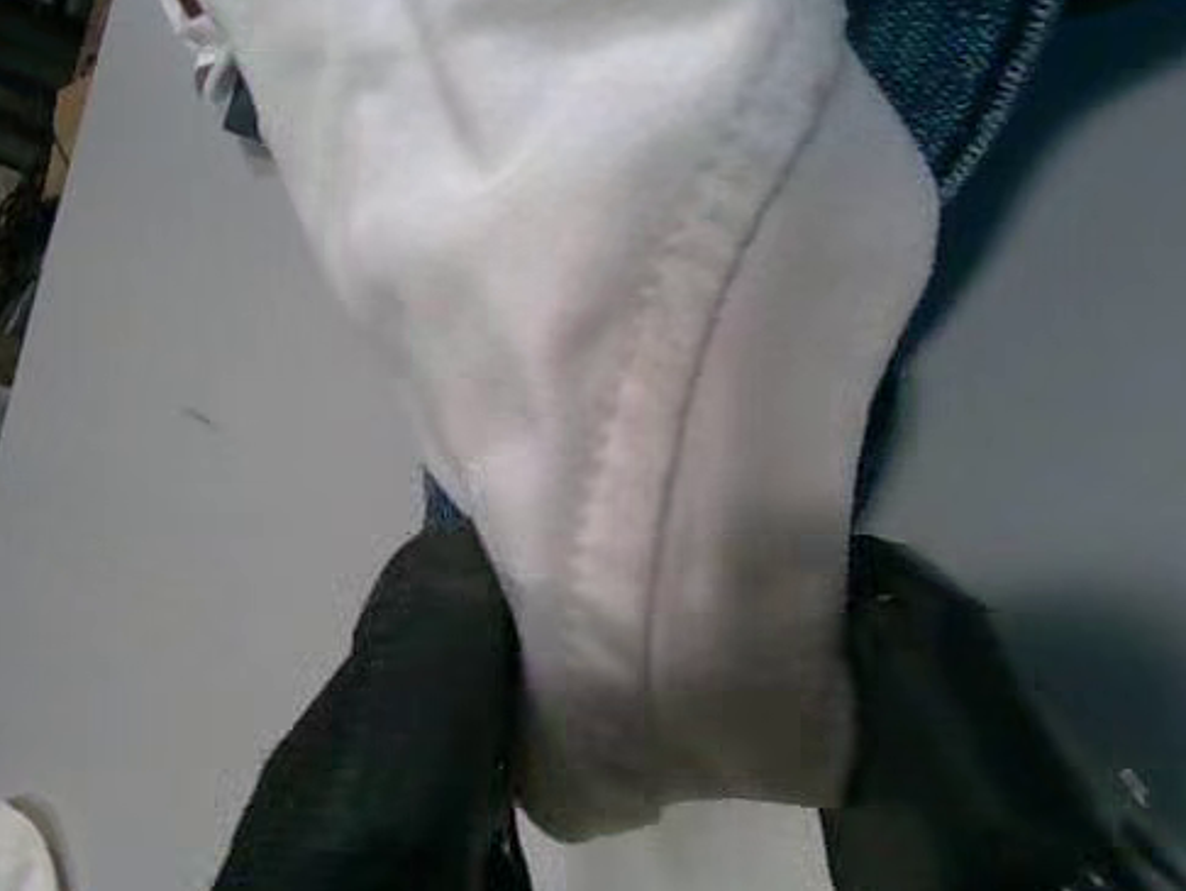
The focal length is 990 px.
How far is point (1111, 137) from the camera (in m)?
0.104
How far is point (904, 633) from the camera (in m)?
0.069
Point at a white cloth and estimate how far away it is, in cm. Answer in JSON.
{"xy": [601, 172], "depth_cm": 6.9}
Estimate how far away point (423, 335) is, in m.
0.081
